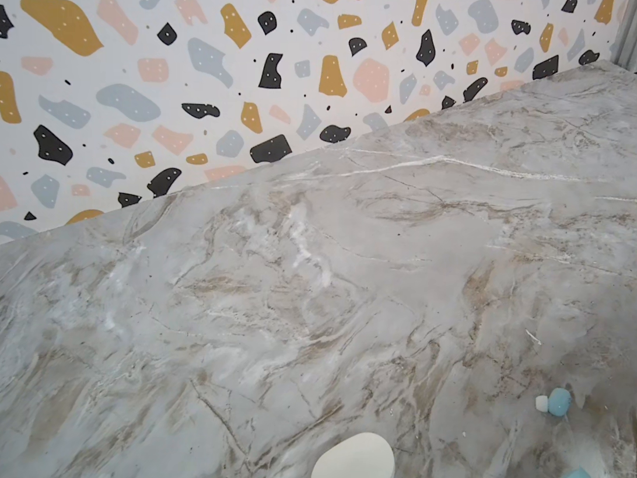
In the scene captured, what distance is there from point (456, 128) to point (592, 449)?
45.6 centimetres

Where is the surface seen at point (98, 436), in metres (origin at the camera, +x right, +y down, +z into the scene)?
(-0.175, 0.152, 0.335)

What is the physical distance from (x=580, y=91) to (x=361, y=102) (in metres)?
0.366

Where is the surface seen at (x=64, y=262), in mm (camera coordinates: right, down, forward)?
(-283, 31, 505)

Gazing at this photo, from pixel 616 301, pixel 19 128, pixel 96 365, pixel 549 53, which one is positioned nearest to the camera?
pixel 616 301

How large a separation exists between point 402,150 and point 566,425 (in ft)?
1.323

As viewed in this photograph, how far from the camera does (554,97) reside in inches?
24.14

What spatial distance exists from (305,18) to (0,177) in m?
0.397

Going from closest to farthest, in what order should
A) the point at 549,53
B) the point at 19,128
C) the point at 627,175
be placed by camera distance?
the point at 627,175
the point at 19,128
the point at 549,53

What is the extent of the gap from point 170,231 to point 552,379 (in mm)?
446

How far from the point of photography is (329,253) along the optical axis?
1.445 ft

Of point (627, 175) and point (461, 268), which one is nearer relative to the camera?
point (461, 268)

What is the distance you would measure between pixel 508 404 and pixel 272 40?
1.573 ft

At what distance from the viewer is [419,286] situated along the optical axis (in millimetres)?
384

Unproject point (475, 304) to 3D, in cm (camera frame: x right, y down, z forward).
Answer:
(15.3, 6.0, 35.6)

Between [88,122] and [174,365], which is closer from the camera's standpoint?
[174,365]

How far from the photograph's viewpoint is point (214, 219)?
519 millimetres

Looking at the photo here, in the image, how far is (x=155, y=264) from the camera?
0.475 metres

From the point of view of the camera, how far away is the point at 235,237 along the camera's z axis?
488 mm

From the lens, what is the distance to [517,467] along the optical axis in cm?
24.7

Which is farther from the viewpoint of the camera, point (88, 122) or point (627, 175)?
point (88, 122)

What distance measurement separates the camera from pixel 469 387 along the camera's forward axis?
0.976 ft

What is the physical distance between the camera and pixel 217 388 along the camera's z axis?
0.345 meters
